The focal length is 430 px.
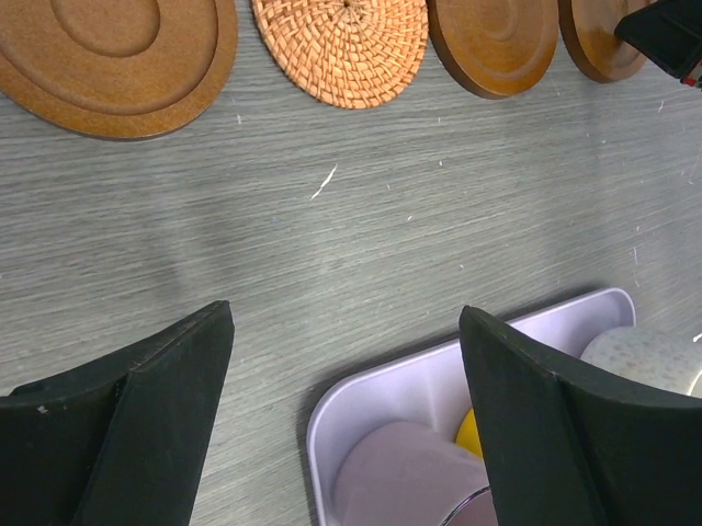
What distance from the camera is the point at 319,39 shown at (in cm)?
22.7

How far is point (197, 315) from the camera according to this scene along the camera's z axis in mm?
128

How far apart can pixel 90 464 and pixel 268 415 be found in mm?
178

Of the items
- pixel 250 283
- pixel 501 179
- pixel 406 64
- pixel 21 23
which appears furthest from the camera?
pixel 501 179

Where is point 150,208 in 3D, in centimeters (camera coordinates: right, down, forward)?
(-9.5, -2.7, 20.2)

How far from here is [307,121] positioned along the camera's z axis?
0.23m

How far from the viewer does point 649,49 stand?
306 mm

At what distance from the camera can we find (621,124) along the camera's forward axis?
1.183ft

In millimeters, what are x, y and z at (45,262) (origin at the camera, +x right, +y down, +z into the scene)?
(-133, -1, 185)

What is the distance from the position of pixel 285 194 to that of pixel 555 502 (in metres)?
0.19

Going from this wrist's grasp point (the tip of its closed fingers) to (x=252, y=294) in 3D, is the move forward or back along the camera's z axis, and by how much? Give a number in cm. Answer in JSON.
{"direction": "forward", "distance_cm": 7.9}

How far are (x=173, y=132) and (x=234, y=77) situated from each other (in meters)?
0.04

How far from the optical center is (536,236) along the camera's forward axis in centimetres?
32.5

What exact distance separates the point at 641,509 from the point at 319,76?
22.4 centimetres

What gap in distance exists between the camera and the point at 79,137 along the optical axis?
0.19m

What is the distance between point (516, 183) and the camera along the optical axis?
310mm

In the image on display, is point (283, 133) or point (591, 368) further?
point (283, 133)

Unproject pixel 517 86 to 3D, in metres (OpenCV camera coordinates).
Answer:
(0.112, -0.121, 0.289)

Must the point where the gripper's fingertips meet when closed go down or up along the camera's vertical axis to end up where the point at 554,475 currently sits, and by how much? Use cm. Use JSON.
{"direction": "down", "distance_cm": 2.3}

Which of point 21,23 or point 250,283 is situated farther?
point 250,283

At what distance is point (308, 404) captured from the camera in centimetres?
24.9

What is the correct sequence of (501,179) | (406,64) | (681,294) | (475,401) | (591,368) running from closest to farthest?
(591,368) < (475,401) < (406,64) < (501,179) < (681,294)

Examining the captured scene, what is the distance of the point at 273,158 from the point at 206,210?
45mm

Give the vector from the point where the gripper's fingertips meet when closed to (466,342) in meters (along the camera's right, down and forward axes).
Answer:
(0.040, 0.009, -0.009)

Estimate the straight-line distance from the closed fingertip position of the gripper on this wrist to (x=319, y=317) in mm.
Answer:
100

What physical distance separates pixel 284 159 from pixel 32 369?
0.15 meters

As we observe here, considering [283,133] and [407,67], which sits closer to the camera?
[283,133]
